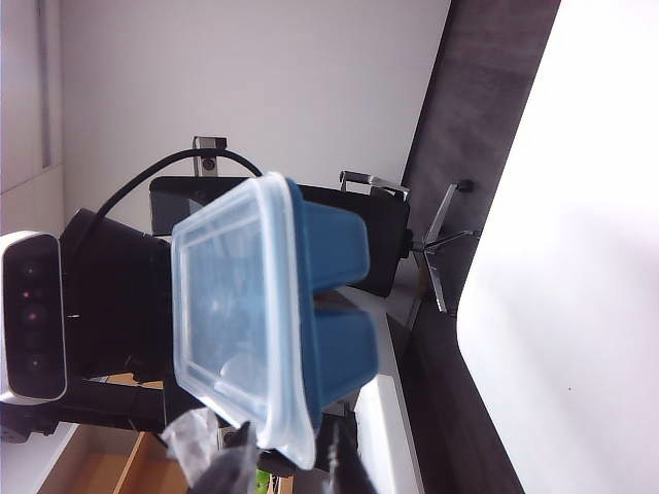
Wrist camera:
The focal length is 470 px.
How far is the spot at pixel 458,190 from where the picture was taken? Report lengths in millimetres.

Depth: 2557 millimetres.

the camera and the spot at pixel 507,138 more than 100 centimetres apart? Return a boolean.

True

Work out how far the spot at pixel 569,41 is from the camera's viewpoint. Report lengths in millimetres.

About 390 millimetres from the camera.

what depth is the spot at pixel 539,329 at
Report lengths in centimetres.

35.7 centimetres from the camera.

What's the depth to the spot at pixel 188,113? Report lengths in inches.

About 130.0 inches from the camera.

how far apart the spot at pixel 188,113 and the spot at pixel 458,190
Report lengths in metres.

approx 1.962 metres

